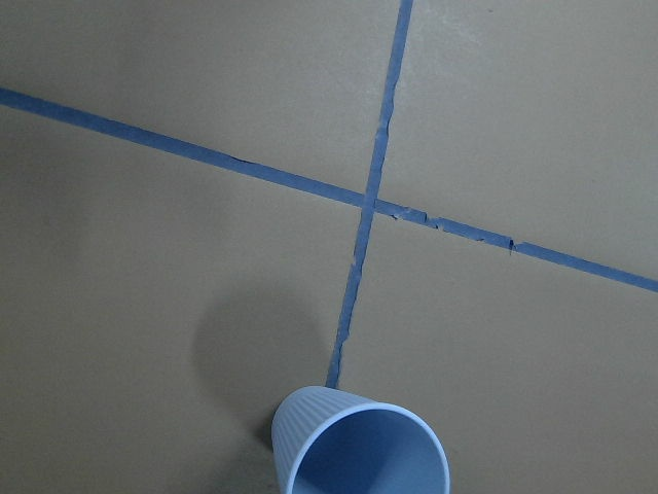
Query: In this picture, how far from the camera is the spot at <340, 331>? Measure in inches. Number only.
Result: 13.2
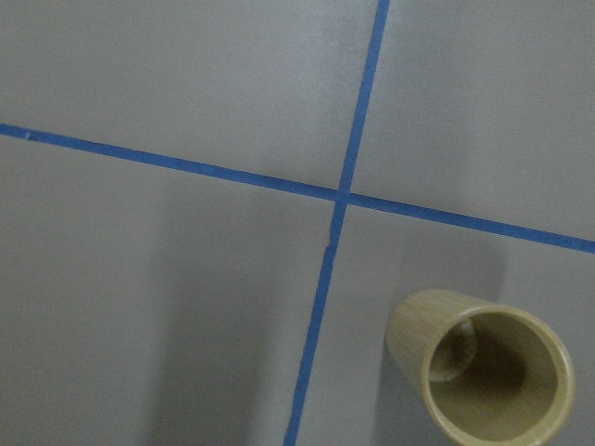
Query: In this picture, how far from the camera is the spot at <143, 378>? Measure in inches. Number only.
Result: 14.4
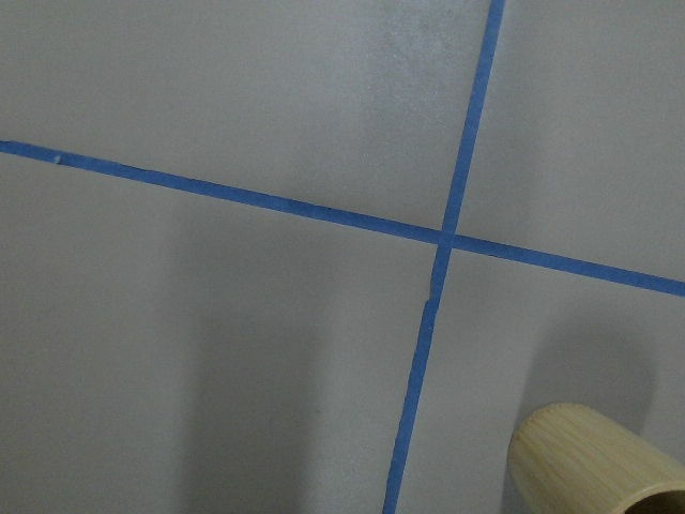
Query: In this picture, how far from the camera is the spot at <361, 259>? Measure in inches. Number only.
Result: 13.8
